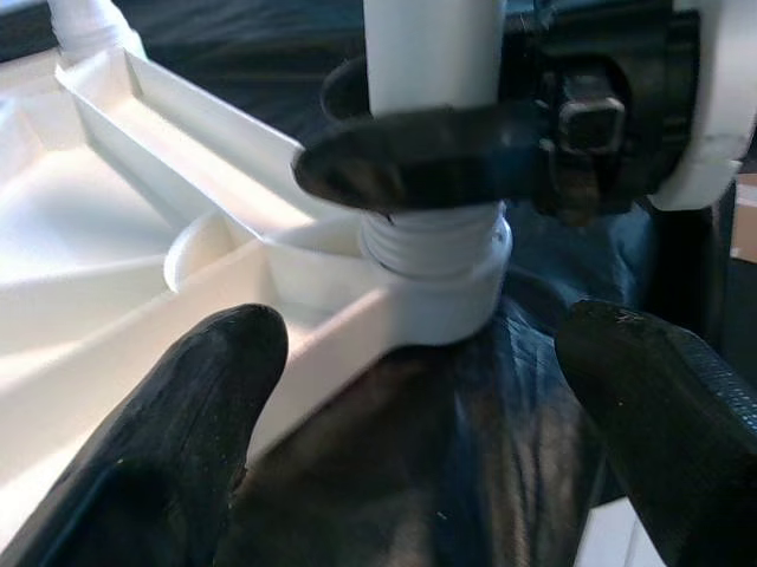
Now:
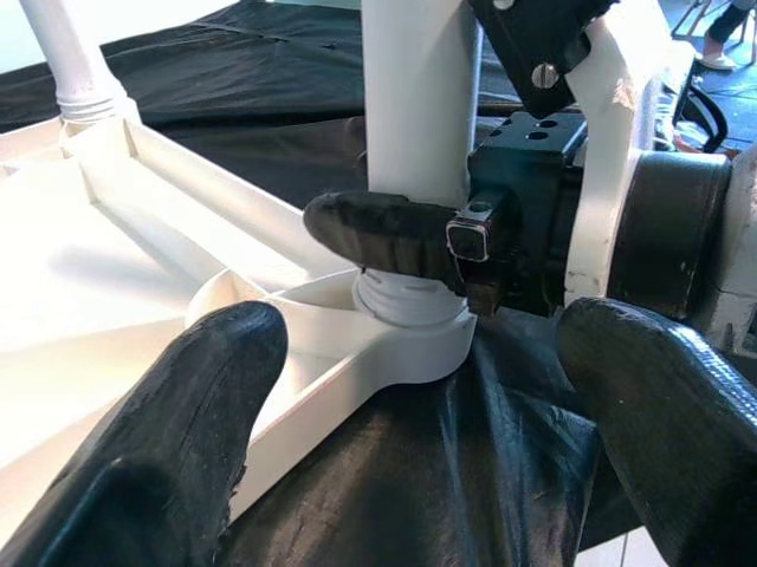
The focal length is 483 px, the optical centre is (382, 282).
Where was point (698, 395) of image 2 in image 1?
on the gripper
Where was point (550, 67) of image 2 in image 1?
out of view
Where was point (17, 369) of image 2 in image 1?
out of view
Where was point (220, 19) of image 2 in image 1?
out of view
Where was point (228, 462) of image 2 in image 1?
on the gripper
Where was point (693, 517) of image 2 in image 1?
on the gripper
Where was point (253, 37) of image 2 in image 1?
out of view
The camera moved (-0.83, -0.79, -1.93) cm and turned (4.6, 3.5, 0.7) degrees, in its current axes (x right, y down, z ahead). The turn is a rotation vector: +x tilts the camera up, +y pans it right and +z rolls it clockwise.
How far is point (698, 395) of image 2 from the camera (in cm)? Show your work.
In image 1: it moves with the camera, so can't triangulate
Depth: about 6.4 cm
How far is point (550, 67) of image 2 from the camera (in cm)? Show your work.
In image 1: out of view, so can't triangulate
Depth: about 10.7 cm
